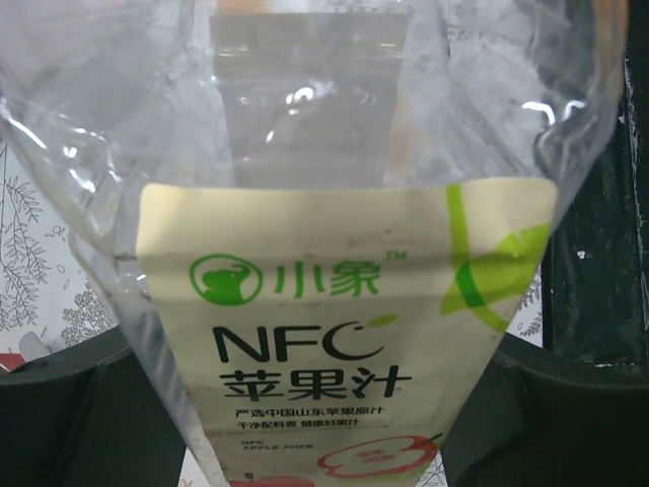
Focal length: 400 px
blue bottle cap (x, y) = No blue bottle cap in this image.
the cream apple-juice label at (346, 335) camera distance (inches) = 2.6
